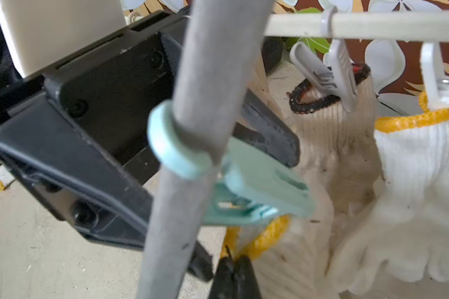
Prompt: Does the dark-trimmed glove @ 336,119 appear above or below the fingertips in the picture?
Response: above

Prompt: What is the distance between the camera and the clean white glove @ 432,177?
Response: 14.6 centimetres

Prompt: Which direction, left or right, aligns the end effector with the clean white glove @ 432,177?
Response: right

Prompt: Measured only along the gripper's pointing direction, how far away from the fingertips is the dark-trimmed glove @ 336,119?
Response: 9.1 centimetres

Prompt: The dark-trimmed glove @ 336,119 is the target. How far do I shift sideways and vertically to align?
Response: 6.5 centimetres right / 1.1 centimetres up

